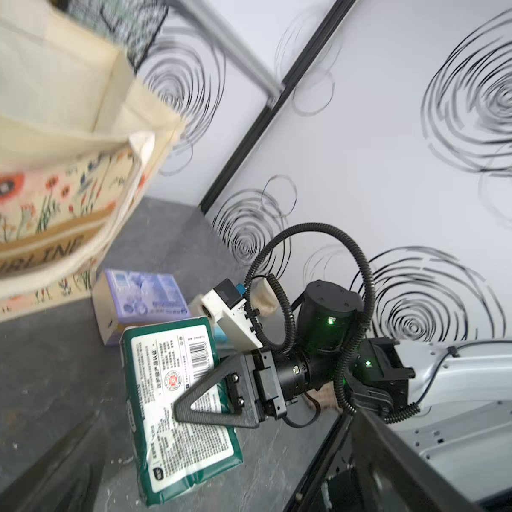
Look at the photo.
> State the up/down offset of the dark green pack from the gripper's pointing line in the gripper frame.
6.9 in down
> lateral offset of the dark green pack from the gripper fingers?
1.7 in to the left
